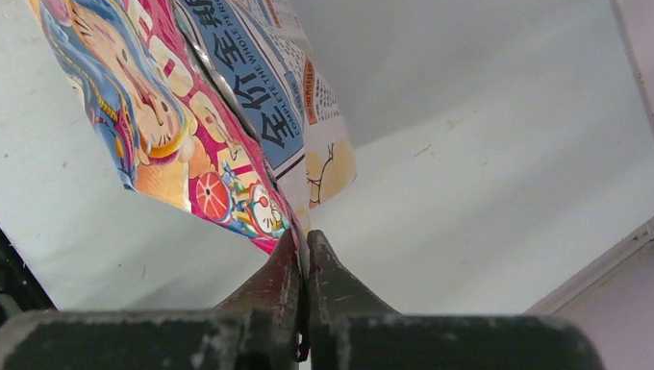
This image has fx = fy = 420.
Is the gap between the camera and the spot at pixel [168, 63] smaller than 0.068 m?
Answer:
no
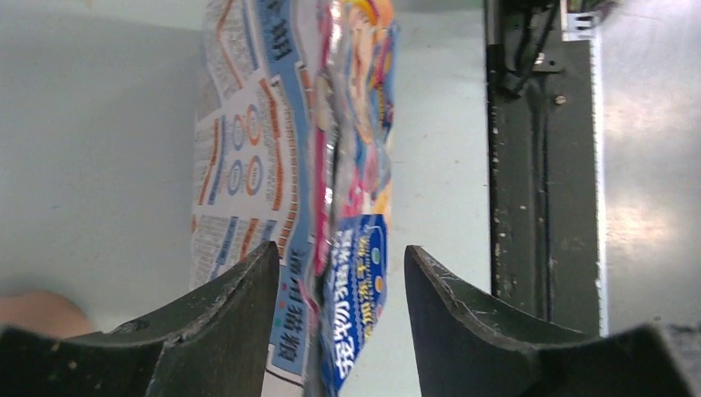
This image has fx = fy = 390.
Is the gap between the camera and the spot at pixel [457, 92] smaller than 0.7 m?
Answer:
yes
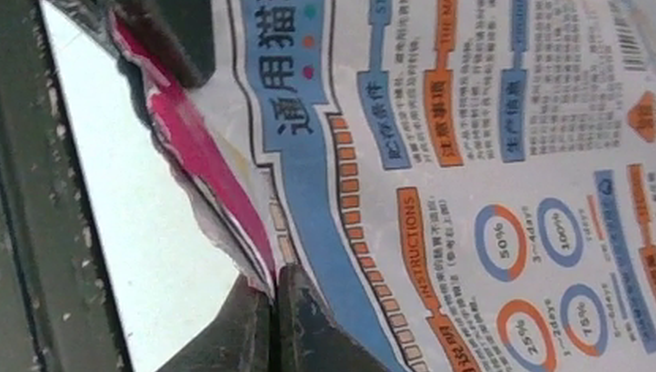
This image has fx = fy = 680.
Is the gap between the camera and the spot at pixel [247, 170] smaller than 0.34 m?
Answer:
yes
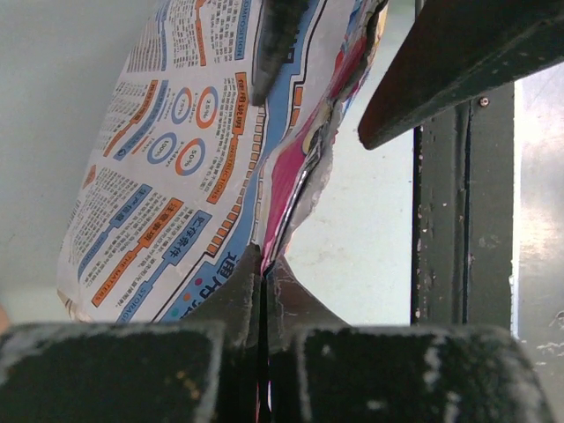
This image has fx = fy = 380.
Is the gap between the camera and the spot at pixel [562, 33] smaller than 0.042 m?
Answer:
no
